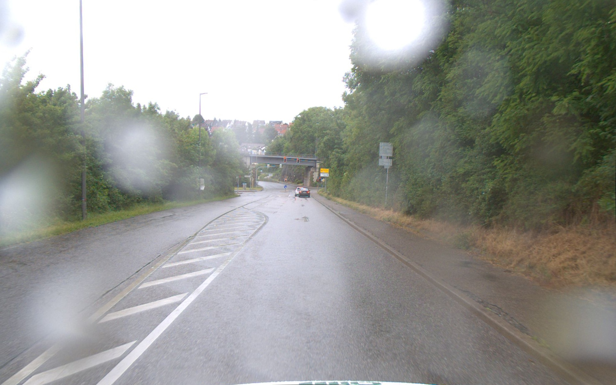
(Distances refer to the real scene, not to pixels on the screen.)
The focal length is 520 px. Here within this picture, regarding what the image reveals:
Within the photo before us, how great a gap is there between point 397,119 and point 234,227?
44.2 feet

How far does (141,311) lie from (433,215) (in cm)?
1316

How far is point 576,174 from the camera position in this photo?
36.8ft

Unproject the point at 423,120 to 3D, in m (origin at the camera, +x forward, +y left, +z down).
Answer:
(19.87, -4.22, -2.51)

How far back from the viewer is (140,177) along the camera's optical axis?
106 ft

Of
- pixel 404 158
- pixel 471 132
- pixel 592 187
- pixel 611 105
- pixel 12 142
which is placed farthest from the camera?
pixel 404 158

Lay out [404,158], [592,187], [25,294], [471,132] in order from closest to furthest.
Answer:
[25,294] → [592,187] → [471,132] → [404,158]

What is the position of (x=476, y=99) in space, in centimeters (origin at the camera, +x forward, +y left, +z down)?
(1374, -433, -226)

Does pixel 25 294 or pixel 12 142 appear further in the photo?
pixel 12 142

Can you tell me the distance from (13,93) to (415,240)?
14702mm

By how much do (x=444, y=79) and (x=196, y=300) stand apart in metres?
14.5

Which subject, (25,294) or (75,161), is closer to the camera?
(25,294)

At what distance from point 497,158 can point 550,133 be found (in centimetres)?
243

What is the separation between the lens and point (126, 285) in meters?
8.20

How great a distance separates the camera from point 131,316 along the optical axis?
6.20 m

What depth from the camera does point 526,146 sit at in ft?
37.6

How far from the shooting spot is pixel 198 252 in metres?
12.5

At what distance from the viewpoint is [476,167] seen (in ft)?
48.4

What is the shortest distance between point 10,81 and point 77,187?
234 inches

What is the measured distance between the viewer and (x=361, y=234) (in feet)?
58.3

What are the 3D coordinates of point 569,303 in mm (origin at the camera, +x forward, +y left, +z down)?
(7159, -3550, 1503)

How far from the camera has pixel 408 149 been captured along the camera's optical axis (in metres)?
23.7
